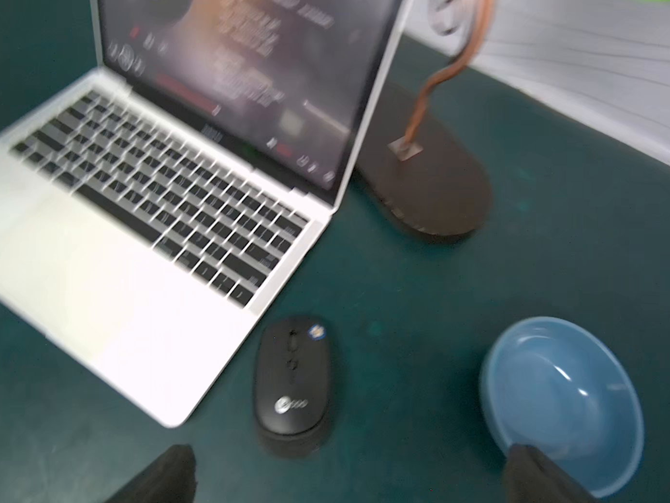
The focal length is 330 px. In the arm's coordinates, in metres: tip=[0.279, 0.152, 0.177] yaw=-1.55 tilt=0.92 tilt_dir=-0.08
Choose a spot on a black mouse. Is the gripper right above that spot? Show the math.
Black mouse: at (295, 383)
Where the gripper would land: (313, 456)
Error right in the picture ≈ -0.017 m
Error up in the picture ≈ 0.045 m
Picture right, in the arm's axes = (cos(yaw), sin(yaw)) = (cos(-1.55), sin(-1.55)) = (0.021, -1.000)
Picture up, in the arm's axes = (-sin(yaw), cos(yaw)) = (1.000, 0.021)
Move = error right · picture right + error up · picture up = -0.017 · (0.021, -1.000) + 0.045 · (1.000, 0.021) = (0.045, 0.018) m
Goal = tip + move = (0.279, 0.152) + (0.045, 0.018) = (0.324, 0.170) m
Distance to move = √(0.045² + 0.018²) = 0.048 m
Lined up (within 0.02 m)? 0.048 ≥ 0.02, so no
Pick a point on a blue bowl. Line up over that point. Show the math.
Blue bowl: at (564, 399)
Where the gripper would land: (313, 456)
Error right in the picture ≈ 0.214 m
Error up in the picture ≈ 0.044 m
Picture right, in the arm's axes = (cos(yaw), sin(yaw)) = (cos(-1.55), sin(-1.55)) = (0.021, -1.000)
Picture up, in the arm's axes = (-sin(yaw), cos(yaw)) = (1.000, 0.021)
Move = error right · picture right + error up · picture up = 0.214 · (0.021, -1.000) + 0.044 · (1.000, 0.021) = (0.048, -0.213) m
Goal = tip + move = (0.279, 0.152) + (0.048, -0.213) = (0.327, -0.061) m
Distance to move = √(0.048² + (-0.213)²) = 0.218 m
Lined up before moving (within 0.02 m)? 0.218 ≥ 0.02, so no
